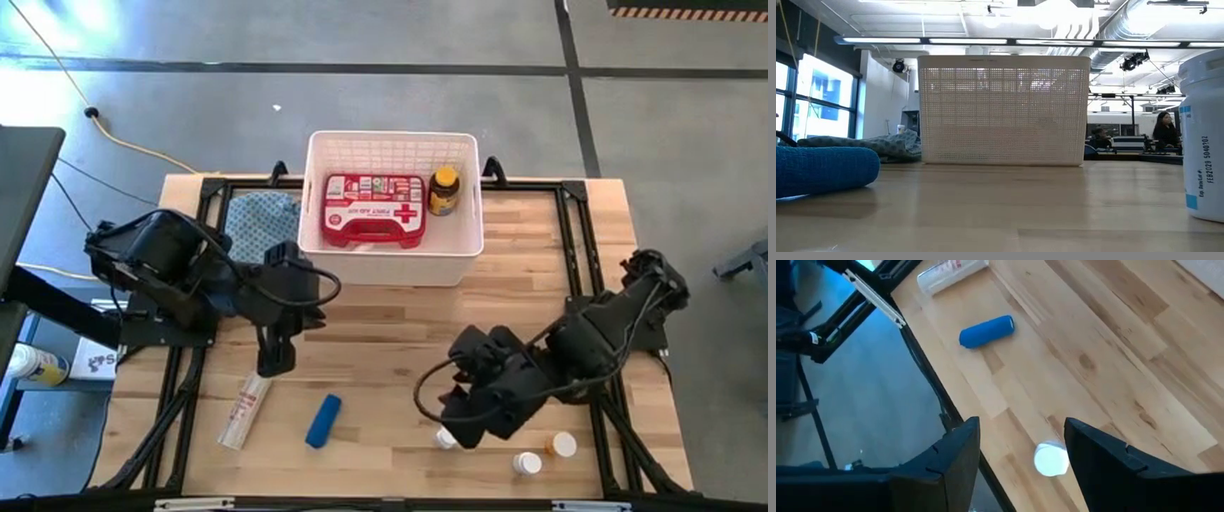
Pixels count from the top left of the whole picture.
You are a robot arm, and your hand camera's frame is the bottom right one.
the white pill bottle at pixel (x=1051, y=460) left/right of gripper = right
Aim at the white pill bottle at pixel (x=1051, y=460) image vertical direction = down
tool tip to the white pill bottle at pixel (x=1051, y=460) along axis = 16.0 cm
